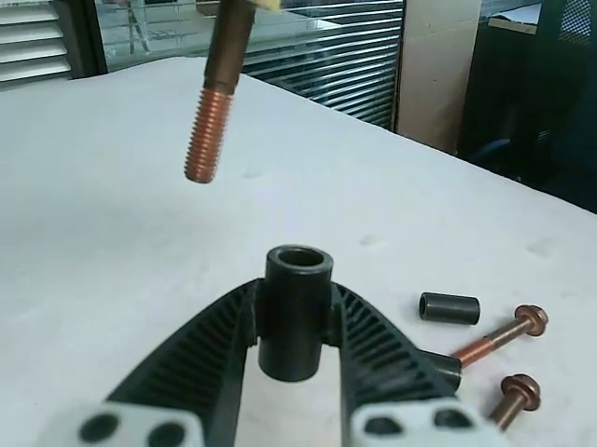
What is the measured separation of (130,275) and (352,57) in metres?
0.891

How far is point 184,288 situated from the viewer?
0.286 meters

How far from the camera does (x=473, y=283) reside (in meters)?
0.308

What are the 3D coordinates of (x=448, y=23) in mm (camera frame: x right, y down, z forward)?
(396, -564, 1190)

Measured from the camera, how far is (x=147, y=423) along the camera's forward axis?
73 mm

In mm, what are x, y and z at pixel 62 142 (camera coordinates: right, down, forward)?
(-261, -87, 451)

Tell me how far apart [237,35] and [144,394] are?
91 mm

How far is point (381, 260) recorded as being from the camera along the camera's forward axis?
323mm

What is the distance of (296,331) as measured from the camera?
0.122 meters

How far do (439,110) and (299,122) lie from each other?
0.956 metres

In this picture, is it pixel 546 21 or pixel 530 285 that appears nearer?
pixel 530 285

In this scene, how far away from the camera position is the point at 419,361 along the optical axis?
0.094 meters

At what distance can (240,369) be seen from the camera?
10.6cm

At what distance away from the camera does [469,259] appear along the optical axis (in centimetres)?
33.1

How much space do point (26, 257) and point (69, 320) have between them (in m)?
0.078

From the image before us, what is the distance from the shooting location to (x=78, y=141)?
0.454 metres

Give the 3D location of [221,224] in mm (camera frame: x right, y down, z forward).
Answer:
(-71, 1, 348)

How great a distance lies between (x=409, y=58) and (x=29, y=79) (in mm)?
880

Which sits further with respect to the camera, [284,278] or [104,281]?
[104,281]

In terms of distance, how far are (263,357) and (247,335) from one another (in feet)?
0.059

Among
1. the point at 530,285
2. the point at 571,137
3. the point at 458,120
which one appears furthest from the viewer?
the point at 458,120

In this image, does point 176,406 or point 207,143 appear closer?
point 176,406

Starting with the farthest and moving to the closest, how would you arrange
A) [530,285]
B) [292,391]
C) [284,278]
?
[530,285] > [292,391] > [284,278]
